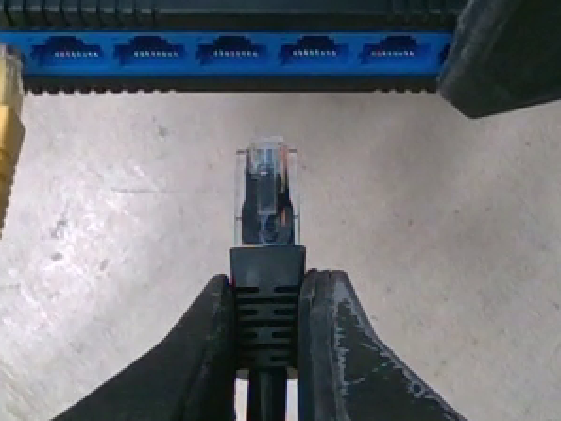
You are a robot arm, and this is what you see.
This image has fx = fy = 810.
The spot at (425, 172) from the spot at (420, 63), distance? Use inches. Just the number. 3.5
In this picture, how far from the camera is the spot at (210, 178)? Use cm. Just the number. 24.5
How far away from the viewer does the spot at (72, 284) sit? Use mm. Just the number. 251
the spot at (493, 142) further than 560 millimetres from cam No
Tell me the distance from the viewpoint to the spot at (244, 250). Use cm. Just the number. 14.3
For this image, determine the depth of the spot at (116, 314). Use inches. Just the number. 9.7
